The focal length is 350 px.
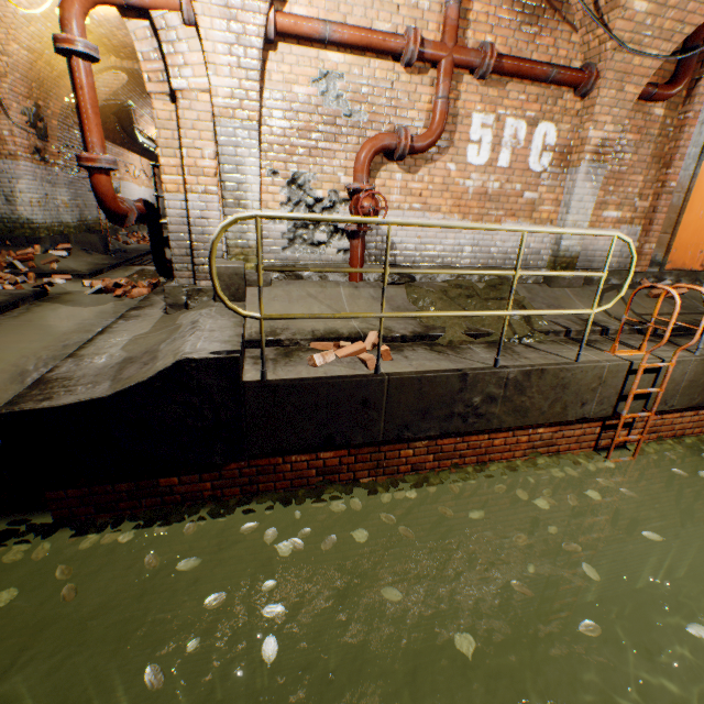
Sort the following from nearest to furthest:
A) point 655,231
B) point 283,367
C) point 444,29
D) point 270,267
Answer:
point 270,267 < point 283,367 < point 444,29 < point 655,231

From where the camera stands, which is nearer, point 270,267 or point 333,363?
point 270,267

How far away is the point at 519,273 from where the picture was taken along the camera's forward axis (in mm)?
3189

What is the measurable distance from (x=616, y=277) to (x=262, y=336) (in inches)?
253

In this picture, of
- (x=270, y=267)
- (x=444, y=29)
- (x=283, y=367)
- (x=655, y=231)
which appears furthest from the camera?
(x=655, y=231)

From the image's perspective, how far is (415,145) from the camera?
14.8 feet

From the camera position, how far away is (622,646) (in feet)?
17.7

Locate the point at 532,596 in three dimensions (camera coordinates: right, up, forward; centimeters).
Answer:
(269, -364, 523)

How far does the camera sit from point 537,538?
15.5 ft

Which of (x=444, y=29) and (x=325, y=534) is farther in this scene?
(x=444, y=29)

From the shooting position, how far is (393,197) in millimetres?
4859

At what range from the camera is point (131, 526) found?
3.15 m

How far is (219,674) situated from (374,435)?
3.59 metres

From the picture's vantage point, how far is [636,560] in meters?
5.60

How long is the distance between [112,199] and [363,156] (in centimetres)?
299

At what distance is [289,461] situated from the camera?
10.9ft

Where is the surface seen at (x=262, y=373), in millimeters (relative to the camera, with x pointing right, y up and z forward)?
(-748, -179, 2936)

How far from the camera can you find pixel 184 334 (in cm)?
333

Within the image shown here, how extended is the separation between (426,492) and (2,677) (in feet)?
15.7

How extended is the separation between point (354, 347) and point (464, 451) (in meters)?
1.66

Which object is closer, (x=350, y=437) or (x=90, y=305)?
(x=350, y=437)

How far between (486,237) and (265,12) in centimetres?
386

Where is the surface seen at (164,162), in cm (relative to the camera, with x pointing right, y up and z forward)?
(-220, 223, 414)
